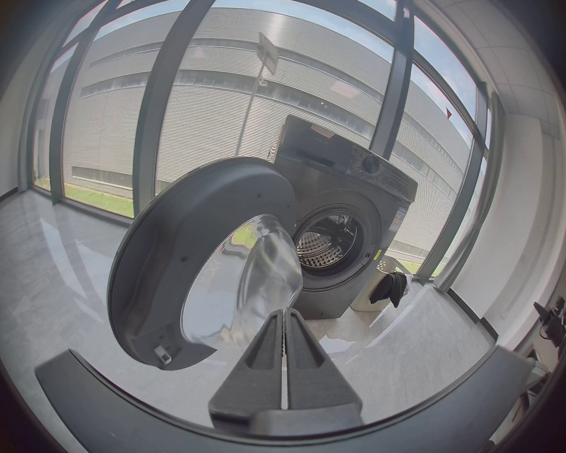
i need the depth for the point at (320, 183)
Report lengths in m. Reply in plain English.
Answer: The point at (320, 183) has a depth from the camera of 0.457 m.
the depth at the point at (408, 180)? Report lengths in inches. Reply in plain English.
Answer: The z-distance from the camera to the point at (408, 180) is 19.9 in.
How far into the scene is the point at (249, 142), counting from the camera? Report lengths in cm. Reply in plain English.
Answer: Along the camera's viewing axis, the point at (249, 142) is 88.7 cm out.
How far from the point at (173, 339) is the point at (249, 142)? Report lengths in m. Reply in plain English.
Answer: Measured point to point, the point at (249, 142) and the point at (173, 339) are 0.997 m apart.
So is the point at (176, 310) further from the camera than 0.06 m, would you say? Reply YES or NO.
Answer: YES
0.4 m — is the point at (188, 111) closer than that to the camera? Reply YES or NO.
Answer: NO
